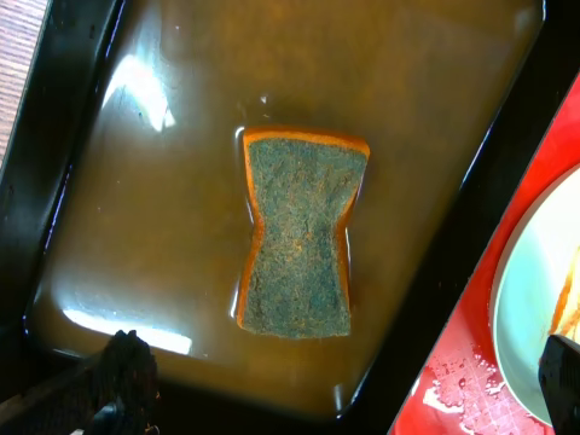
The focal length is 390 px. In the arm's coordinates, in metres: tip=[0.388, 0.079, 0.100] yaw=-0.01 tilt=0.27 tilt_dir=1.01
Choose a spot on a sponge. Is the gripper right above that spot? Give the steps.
Sponge: at (300, 236)
Going straight down, the gripper lands at: (318, 253)
Error right in the picture: about -0.008 m
Error up in the picture: about 0.009 m
Picture right, in the arm's axes = (cos(yaw), sin(yaw)) = (cos(-0.01), sin(-0.01)) = (1.000, -0.010)
Picture up, in the arm's axes = (-sin(yaw), cos(yaw)) = (0.010, 1.000)
Move = error right * picture right + error up * picture up = -0.008 * (1.000, -0.010) + 0.009 * (0.010, 1.000) = (-0.008, 0.009) m
Target = tip + move = (0.388, 0.079) + (-0.008, 0.009) = (0.380, 0.088) m
Distance to move = sqrt((-0.008)^2 + 0.009^2) = 0.012 m
Lined up (within 0.02 m)? 0.012 < 0.02, so yes
